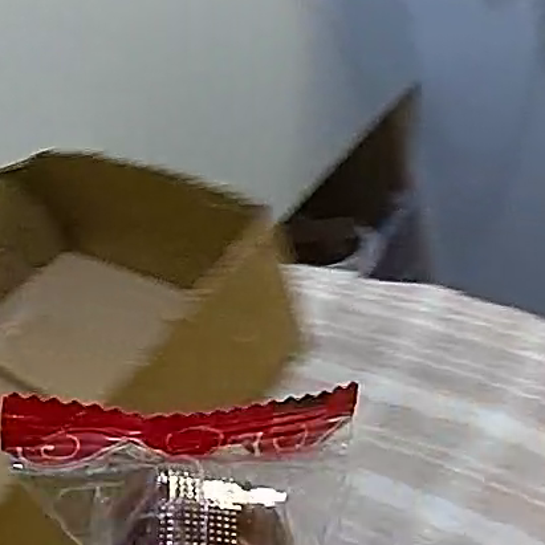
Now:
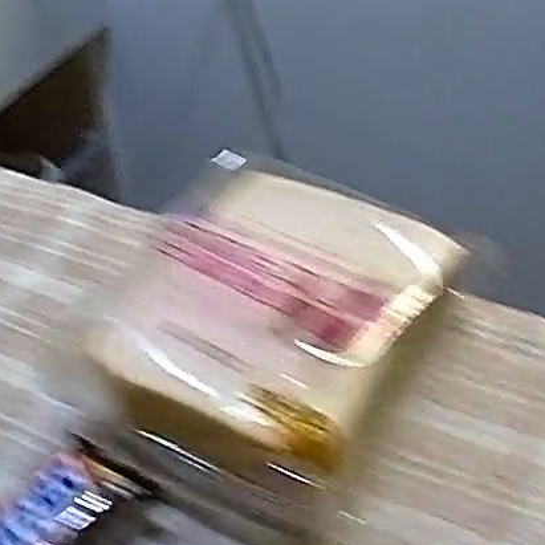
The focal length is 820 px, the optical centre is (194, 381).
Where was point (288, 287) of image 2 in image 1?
out of view
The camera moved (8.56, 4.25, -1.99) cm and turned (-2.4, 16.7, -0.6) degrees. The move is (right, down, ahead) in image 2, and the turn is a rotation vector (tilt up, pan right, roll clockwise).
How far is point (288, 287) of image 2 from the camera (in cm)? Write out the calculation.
Match in image 1: out of view, so can't triangulate
Depth by eye ~ 23.4 cm
